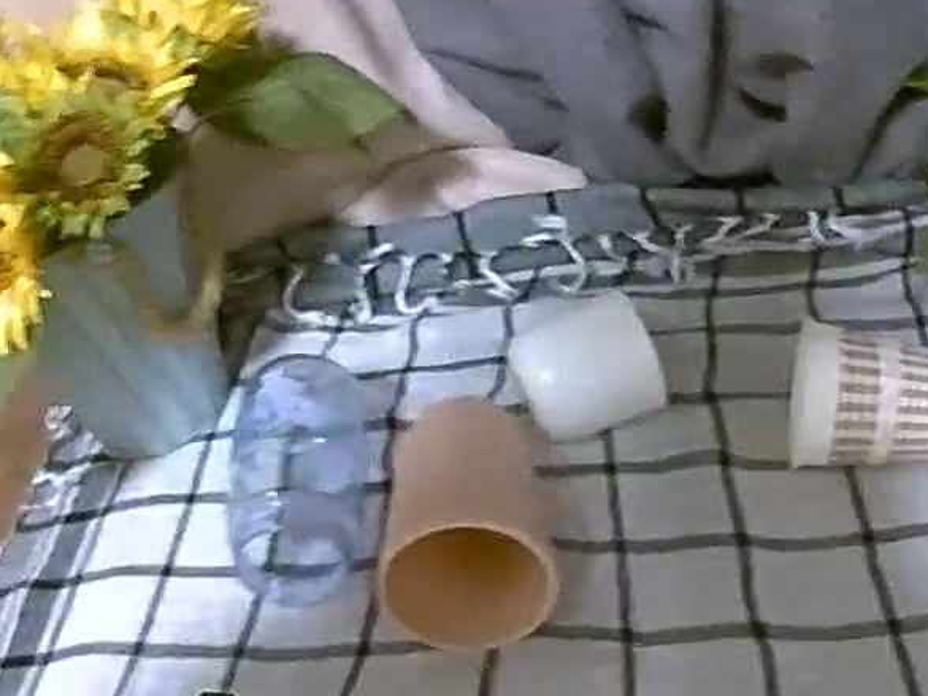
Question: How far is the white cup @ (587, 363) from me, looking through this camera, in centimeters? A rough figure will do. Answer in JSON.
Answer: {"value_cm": 47}

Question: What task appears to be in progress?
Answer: Possibly picking up or arranging containers; it is not certain.

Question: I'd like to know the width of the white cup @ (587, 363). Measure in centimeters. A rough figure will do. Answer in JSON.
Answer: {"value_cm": 7}

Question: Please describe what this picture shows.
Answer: Several cup-like containers lie on a white cloth with a dark grid pattern, beside yellow sunflowers on the left and in front of grey fabric.

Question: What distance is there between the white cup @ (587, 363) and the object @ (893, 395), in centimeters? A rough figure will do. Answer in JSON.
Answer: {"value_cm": 15}

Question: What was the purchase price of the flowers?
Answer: The photo cannot show that.

